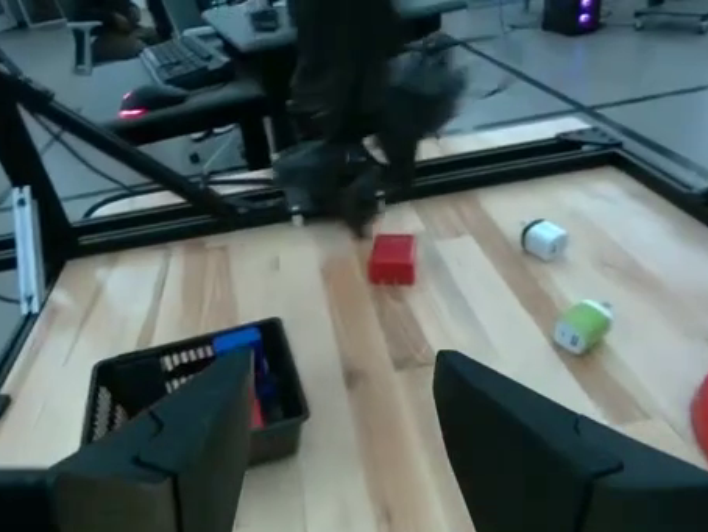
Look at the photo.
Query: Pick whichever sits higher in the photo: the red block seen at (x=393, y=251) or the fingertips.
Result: the red block seen at (x=393, y=251)
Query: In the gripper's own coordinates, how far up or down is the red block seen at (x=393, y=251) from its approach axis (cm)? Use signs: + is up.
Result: -9.6
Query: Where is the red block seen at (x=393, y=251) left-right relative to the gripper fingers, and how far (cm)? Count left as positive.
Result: -8.7
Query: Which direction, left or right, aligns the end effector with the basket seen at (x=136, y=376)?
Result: left
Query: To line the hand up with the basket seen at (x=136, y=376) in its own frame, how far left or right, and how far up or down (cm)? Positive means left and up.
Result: (13.8, -15.2)
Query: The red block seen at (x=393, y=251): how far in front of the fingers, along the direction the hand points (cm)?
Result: 40.2
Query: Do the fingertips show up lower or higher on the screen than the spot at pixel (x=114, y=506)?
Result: higher
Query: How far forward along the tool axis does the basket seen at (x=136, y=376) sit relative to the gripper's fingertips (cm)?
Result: 25.0
